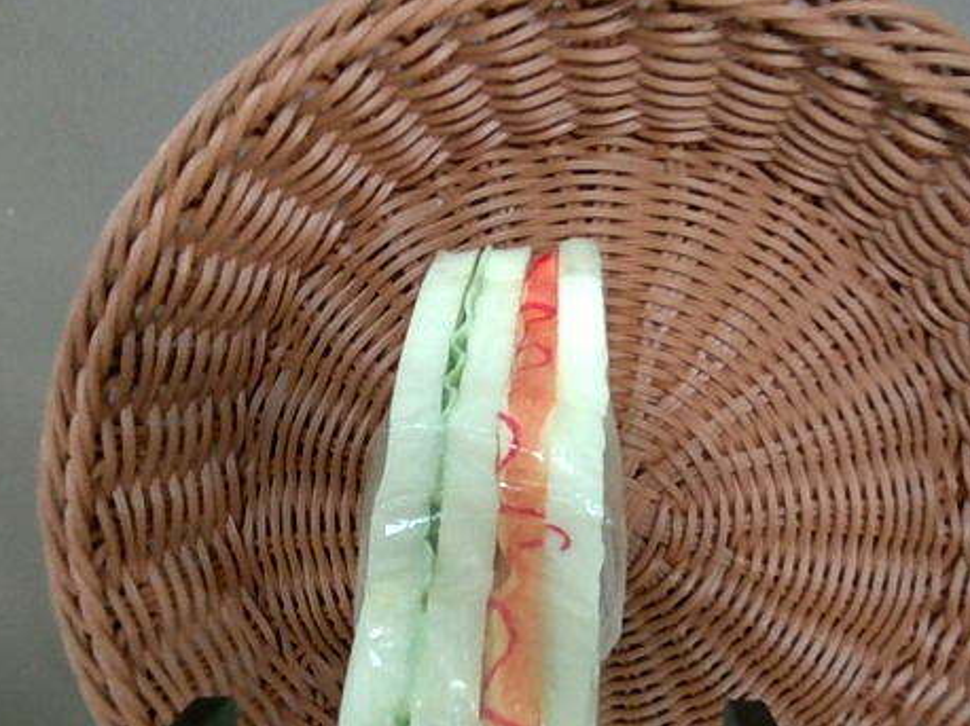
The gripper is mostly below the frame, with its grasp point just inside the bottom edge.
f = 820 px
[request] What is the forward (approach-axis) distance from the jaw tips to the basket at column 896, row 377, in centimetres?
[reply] 8.8 centimetres.
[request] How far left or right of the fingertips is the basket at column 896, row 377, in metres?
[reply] Right: 0.115 metres.
